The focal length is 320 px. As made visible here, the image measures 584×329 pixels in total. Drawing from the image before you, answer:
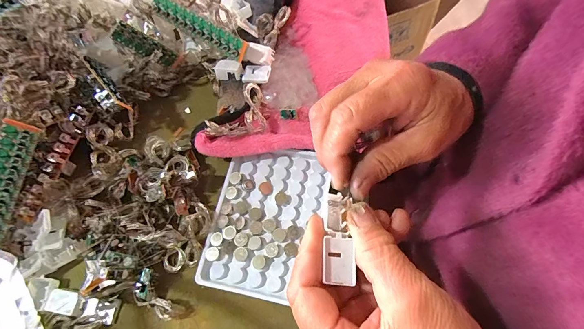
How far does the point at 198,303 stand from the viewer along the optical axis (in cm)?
25.7

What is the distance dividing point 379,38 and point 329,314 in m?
0.290

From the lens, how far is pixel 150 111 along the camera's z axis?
1.092ft

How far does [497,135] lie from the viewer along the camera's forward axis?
0.230m

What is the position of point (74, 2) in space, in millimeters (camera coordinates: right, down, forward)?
(-216, -161, 318)

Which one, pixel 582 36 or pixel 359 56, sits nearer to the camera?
pixel 582 36

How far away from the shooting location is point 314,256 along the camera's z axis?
0.184 meters

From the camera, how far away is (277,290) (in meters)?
0.254

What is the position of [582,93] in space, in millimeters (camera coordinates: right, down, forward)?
(132, -32, 146)

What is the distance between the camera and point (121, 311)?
0.847 feet

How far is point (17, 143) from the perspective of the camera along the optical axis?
228 millimetres

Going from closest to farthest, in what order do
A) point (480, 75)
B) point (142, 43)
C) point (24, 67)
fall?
point (480, 75), point (24, 67), point (142, 43)

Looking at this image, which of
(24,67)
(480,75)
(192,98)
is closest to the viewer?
(480,75)

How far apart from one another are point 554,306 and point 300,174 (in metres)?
0.188

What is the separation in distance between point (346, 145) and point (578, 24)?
0.522 ft

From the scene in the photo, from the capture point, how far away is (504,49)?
23.4 centimetres

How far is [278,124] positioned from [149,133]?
13.2 cm

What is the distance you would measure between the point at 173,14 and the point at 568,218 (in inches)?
13.55

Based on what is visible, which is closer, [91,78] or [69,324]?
[69,324]

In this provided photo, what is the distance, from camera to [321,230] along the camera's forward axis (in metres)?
0.193

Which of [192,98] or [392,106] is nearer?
[392,106]

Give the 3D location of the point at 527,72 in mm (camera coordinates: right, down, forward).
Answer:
(158, -62, 216)

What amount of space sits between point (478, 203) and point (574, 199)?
59 millimetres
